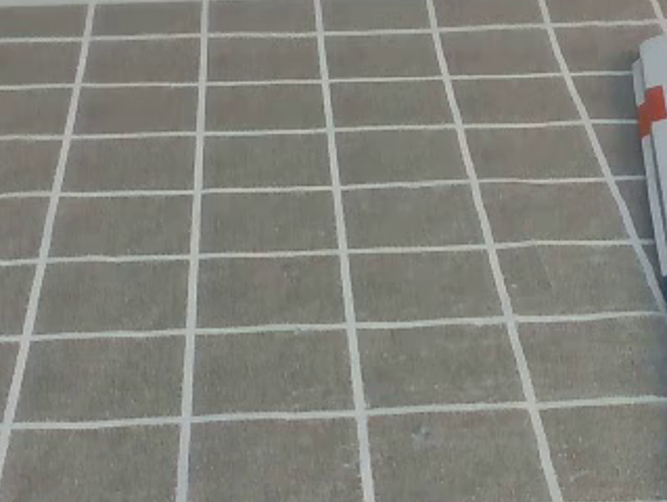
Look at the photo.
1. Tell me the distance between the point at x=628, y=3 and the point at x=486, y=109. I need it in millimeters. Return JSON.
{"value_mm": 128}
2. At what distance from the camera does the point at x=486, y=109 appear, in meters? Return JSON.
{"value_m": 0.526}
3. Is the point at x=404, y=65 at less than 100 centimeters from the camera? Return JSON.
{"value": true}
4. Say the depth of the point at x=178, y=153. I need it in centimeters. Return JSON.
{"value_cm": 49.5}
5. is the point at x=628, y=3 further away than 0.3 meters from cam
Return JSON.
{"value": true}
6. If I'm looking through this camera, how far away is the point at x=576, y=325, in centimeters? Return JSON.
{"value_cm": 40.7}
